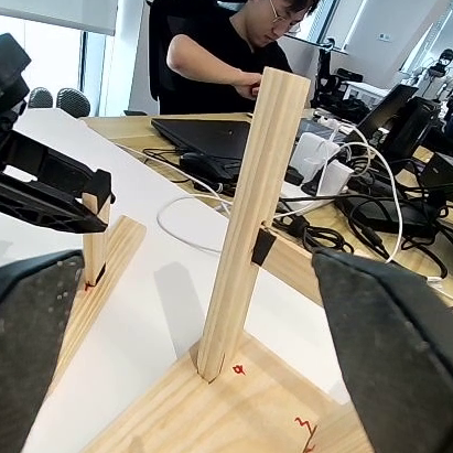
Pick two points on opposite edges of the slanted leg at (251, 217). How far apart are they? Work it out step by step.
Physical size ≈ 21.1 cm
Edge pixels: (211, 380), (288, 73)
Size in pixels = sqrt((288 - 211)^2 + (380 - 73)^2) = 317 px
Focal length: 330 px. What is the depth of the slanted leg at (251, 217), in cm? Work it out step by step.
Depth = focal length * physical size / size in pixels = 330 * 21.1 / 317 = 22.0 cm
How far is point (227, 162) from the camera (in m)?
0.643
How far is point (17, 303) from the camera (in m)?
0.066
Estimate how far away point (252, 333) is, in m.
0.333
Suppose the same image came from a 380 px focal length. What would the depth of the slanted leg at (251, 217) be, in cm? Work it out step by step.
Depth = focal length * physical size / size in pixels = 380 * 21.1 / 317 = 25.3 cm
